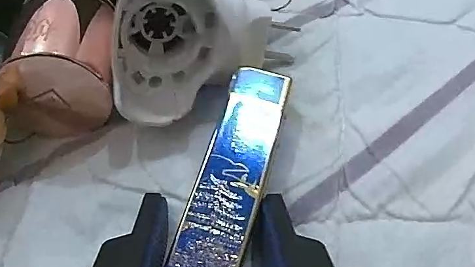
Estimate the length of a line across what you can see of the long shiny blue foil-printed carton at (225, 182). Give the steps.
True size: about 1.9 cm
Edges: (198, 174), (263, 194)
Size in the image = sqrt((263 - 198)^2 + (194 - 174)^2) = 68 px
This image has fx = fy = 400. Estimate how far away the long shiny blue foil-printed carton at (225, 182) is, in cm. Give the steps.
Distance from the camera = focal length * true size / size in the image = 400 * 1.9 / 68 = 11.2 cm
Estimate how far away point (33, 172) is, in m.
0.137
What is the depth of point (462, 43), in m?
0.149
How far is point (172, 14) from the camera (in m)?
0.126
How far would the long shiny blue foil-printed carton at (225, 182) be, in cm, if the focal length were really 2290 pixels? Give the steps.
Distance from the camera = focal length * true size / size in the image = 2290 * 1.9 / 68 = 64.0 cm
